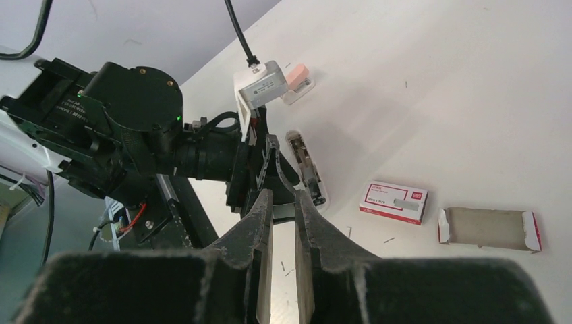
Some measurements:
From the spot at (483, 142), how far is the spot at (80, 127)? Use centimetres.
~41.2 centimeters.
Work out how far the spot at (481, 125) is from the spot at (258, 223). Use centimetres.
~34.2 centimeters.
Has the spot at (483, 142) got more than 21 centimeters of space between it and the camera?
Yes.
Camera-to-spot at (481, 125) range? Use centimetres.
~33.7 centimeters.
The spot at (396, 121) or the spot at (442, 220): which one is farther away from the camera?
The spot at (396, 121).
